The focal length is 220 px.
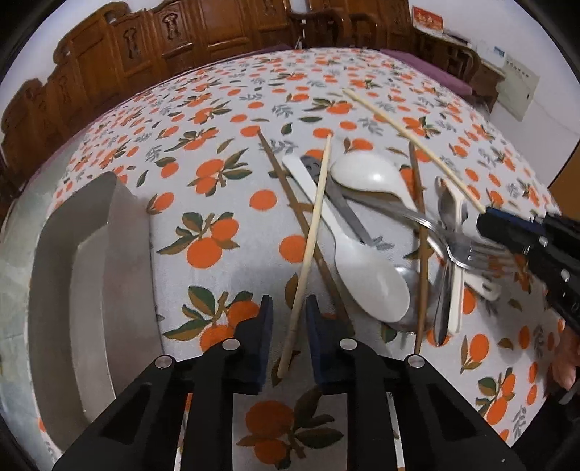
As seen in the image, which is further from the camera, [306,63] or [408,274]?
[306,63]

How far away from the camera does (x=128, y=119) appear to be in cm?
30.0

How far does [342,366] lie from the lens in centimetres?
7.2

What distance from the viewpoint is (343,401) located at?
102mm

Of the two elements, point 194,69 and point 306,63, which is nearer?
point 306,63

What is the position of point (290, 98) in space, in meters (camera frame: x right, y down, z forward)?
(0.001, -0.200, 0.253)

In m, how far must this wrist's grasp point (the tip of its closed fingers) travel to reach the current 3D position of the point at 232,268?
0.045

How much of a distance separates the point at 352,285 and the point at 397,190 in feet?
0.265

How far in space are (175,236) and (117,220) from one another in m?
0.051

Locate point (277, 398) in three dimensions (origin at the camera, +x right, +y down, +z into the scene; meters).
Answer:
(-0.007, 0.086, 0.105)

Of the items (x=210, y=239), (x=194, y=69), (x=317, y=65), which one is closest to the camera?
(x=210, y=239)

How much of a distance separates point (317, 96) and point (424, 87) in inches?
10.25

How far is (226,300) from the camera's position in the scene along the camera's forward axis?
134 millimetres

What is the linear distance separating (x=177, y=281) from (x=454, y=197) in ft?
0.728

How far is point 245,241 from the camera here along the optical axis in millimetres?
153

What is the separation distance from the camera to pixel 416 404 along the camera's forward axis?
0.047 meters

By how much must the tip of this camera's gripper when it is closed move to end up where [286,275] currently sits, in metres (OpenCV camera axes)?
(-0.002, -0.017, 0.010)

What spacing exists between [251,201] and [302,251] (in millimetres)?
59

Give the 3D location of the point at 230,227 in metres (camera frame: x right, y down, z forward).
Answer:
(-0.044, -0.014, 0.159)

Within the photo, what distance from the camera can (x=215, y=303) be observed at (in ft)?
0.439

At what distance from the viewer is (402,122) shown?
0.221m

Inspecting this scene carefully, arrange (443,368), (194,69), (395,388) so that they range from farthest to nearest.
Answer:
(194,69) → (443,368) → (395,388)

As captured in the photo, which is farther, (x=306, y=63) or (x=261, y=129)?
(x=306, y=63)

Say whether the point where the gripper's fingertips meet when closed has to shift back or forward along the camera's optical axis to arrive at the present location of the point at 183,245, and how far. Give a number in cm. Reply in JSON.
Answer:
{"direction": "forward", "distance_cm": 2.4}

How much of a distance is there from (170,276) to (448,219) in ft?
0.719

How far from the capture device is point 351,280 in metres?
0.126

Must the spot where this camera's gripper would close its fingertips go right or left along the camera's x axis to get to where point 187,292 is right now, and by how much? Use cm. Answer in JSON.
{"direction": "left", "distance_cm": 6.9}
